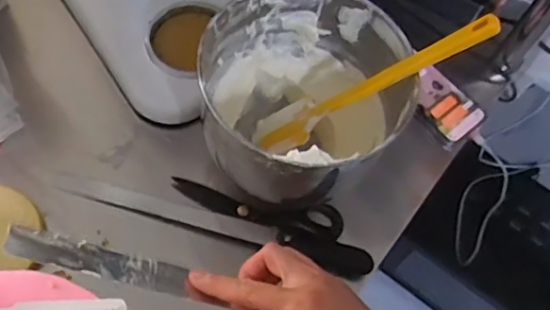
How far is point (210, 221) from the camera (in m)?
0.70
